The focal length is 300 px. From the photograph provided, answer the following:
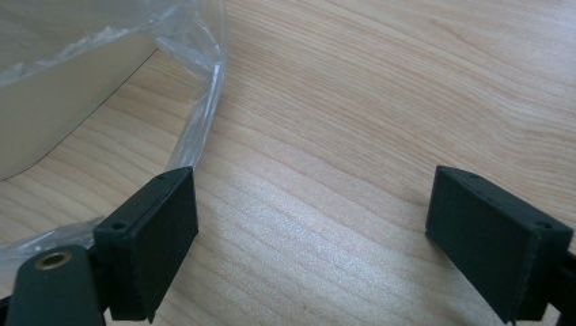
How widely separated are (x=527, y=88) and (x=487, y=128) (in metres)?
0.030

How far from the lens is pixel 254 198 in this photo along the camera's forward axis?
0.357ft

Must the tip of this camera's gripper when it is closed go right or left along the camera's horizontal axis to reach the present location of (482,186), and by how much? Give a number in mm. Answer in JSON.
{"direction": "right", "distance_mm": 40}

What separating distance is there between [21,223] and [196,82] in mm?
87

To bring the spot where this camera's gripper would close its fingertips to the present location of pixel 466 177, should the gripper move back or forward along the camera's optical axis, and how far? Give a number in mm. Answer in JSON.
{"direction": "back", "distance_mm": 35}

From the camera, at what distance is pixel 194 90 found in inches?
5.28

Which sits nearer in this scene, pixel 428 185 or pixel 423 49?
pixel 428 185

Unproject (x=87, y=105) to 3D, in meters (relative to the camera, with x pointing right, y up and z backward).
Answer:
(-0.089, 0.026, -0.130)

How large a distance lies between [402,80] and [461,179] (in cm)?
6.9

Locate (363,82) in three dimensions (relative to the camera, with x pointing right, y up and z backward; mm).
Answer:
(34, 36, -132)

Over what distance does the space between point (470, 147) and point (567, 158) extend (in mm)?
34

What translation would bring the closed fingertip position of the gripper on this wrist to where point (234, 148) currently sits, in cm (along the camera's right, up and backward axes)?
(-3.0, 1.2, -0.7)

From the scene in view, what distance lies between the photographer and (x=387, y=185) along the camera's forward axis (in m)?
0.109

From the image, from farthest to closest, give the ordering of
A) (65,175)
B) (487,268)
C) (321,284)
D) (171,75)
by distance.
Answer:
(171,75) > (65,175) > (321,284) > (487,268)

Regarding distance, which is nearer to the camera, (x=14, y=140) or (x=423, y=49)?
(x=14, y=140)

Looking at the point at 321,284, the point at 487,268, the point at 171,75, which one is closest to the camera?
the point at 487,268

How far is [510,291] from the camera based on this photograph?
0.204 ft

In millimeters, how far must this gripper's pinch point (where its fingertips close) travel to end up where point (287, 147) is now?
17

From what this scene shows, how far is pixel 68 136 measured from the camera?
0.412ft

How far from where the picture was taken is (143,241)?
6.3cm

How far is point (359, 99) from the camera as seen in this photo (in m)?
0.127

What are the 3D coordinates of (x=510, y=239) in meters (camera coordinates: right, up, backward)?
(0.047, -0.016, -0.062)

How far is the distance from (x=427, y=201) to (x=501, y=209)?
4.2 centimetres

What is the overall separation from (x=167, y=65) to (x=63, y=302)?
0.391 ft

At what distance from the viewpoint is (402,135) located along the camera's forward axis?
0.388ft

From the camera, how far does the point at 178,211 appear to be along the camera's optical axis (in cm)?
7.8

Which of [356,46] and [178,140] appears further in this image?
[356,46]
